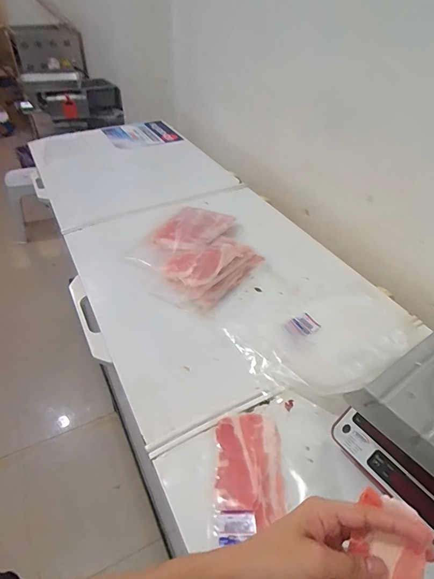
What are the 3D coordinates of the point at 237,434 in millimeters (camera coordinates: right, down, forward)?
(36, 251, 648)

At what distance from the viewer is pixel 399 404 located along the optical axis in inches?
22.77

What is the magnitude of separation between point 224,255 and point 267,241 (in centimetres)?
19.1

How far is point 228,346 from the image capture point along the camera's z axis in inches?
31.40

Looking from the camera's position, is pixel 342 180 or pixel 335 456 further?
pixel 342 180

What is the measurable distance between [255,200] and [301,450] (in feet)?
2.739

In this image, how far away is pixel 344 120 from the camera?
3.828 feet

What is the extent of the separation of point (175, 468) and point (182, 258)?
51.1 cm

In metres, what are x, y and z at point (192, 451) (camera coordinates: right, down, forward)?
(-0.042, 0.273, 0.631)

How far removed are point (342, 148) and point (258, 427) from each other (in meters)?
0.852

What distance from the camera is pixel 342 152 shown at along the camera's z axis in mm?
1103

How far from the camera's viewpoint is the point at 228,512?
55.9 centimetres

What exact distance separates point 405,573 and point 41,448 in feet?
5.770

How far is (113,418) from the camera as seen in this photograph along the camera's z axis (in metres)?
1.724

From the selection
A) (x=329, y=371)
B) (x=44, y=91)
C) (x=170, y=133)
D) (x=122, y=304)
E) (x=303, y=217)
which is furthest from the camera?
(x=44, y=91)

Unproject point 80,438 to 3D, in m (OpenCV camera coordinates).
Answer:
(-0.622, 0.681, 1.710)

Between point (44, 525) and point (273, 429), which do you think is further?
point (44, 525)

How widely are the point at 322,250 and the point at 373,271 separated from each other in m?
0.164

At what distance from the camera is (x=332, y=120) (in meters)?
1.187

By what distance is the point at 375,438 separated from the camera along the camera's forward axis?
58.7cm

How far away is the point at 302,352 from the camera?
2.533 ft

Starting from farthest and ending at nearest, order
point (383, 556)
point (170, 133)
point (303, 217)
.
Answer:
point (170, 133), point (303, 217), point (383, 556)

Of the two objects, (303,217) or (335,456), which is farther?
(303,217)
